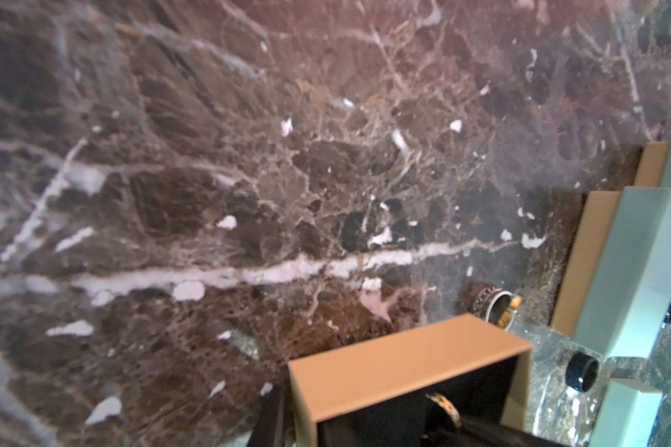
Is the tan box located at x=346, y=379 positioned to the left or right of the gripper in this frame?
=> right
